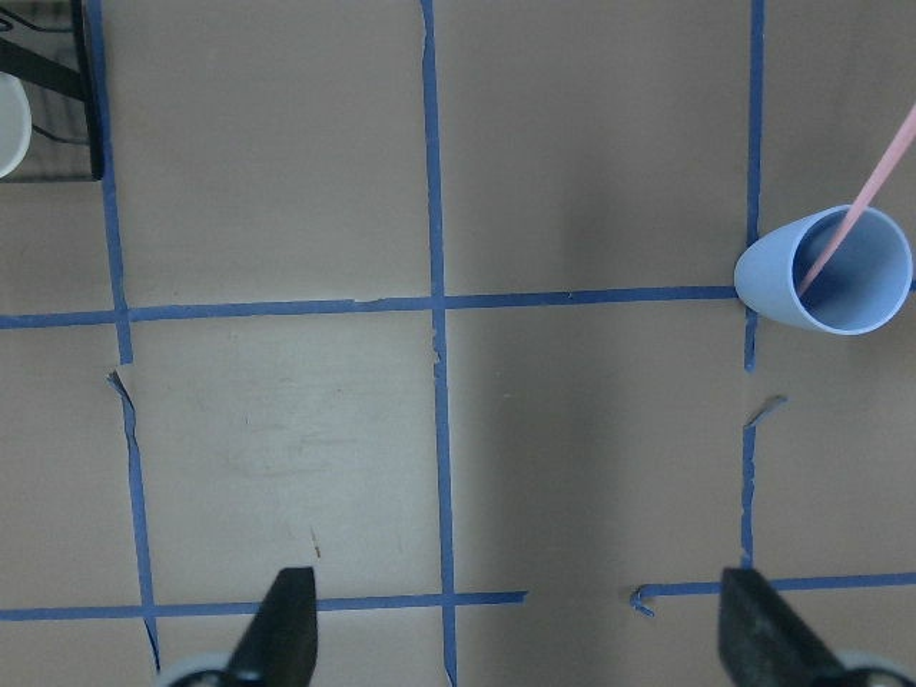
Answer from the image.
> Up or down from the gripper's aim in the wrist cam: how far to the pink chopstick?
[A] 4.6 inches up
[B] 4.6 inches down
A
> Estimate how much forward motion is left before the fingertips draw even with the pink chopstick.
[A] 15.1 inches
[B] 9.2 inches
B
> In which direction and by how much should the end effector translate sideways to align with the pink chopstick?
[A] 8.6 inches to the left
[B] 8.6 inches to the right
B
